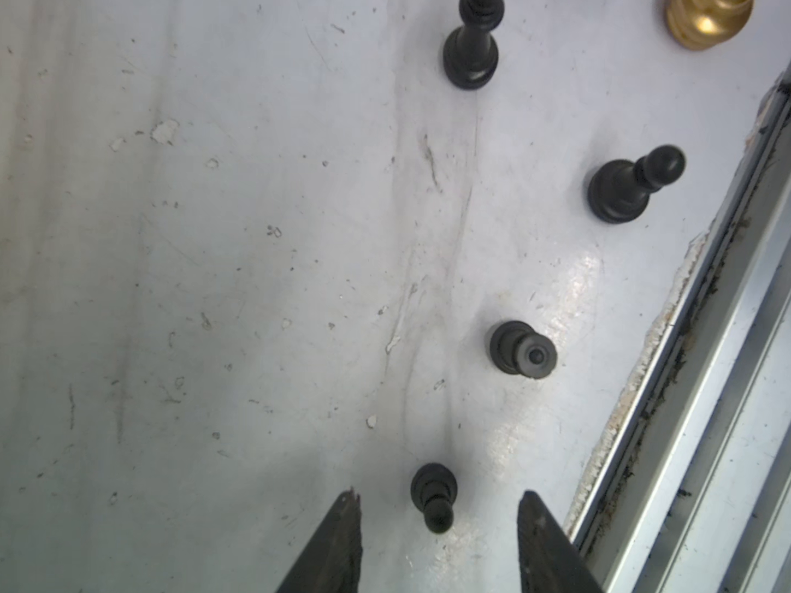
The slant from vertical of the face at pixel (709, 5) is 44°.
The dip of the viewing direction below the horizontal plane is 89°.
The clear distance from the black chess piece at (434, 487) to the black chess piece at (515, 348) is 36 millimeters.
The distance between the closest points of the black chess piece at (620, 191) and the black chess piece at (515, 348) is 44 millimeters.
